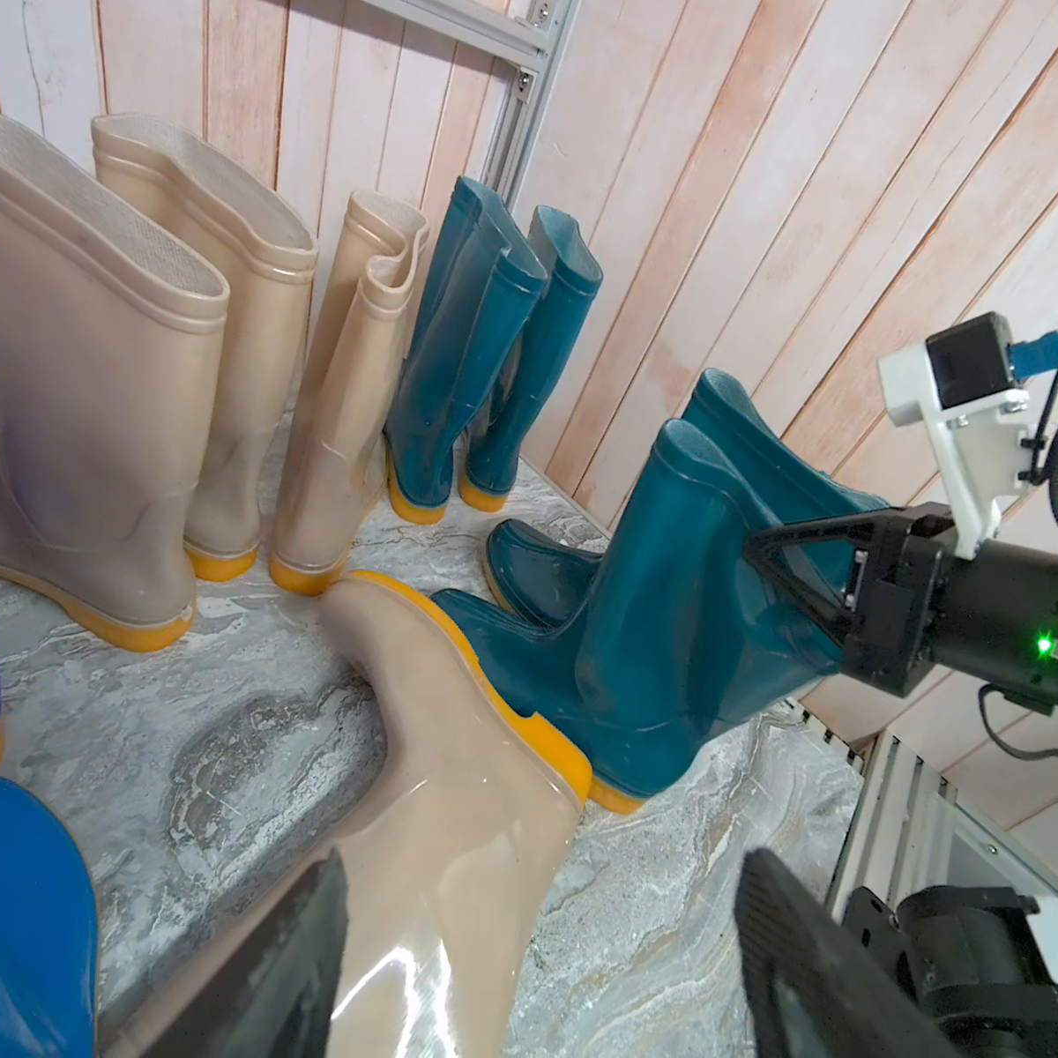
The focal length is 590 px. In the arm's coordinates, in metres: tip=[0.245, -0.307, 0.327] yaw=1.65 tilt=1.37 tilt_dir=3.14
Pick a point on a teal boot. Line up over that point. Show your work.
Teal boot: at (663, 603)
Where the gripper would land: below the picture
Error right in the picture ≈ 0.129 m
Error up in the picture ≈ 0.220 m
Picture right, in the arm's axes = (cos(yaw), sin(yaw)) = (cos(1.65), sin(1.65)) = (-0.079, 0.997)
Picture up, in the arm's axes = (-sin(yaw), cos(yaw)) = (-0.997, -0.079)
Move = error right * picture right + error up * picture up = 0.129 * (-0.079, 0.997) + 0.220 * (-0.997, -0.079) = (-0.230, 0.111) m
Goal = tip + move = (0.245, -0.307) + (-0.230, 0.111) = (0.015, -0.196) m
Length of the move = sqrt((-0.230)^2 + 0.111^2) = 0.255 m
Already lined up (within 0.02 m)? 0.255 >= 0.02, so no
